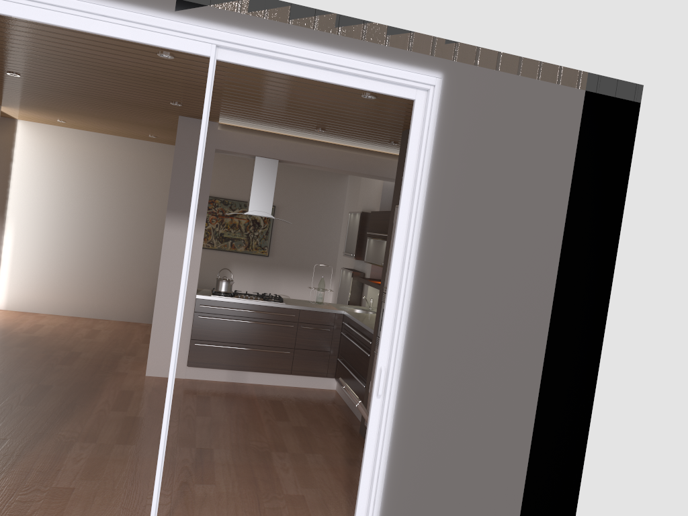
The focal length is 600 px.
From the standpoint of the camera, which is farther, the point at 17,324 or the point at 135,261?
the point at 135,261

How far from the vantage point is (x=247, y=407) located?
5.60 metres

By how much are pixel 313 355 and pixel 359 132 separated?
2470mm

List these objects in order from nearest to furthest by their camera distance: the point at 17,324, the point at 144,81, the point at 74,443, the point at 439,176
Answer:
1. the point at 439,176
2. the point at 74,443
3. the point at 144,81
4. the point at 17,324

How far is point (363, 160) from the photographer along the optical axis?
6555mm

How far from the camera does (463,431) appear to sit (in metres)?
3.25

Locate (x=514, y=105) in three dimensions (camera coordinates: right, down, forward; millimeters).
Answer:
(914, -817, 3186)

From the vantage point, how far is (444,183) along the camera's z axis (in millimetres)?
3123

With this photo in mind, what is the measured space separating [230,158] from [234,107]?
3.98 metres

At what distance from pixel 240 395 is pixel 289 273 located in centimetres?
366

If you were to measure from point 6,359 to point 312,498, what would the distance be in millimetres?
3941

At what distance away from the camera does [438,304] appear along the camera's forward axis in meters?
3.16

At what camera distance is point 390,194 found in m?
7.18

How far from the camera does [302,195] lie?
938 cm

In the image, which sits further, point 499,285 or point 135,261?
point 135,261

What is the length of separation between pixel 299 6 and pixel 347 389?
2573mm

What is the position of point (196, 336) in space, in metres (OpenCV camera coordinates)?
(-1.53, 0.81, 6.19)

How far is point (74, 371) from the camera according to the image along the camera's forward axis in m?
5.98

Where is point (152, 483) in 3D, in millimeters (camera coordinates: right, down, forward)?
(-1213, 1430, 3780)

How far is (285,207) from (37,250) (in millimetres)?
3635

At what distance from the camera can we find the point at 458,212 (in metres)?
3.15

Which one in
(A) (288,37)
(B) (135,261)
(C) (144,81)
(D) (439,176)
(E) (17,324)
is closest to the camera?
(A) (288,37)
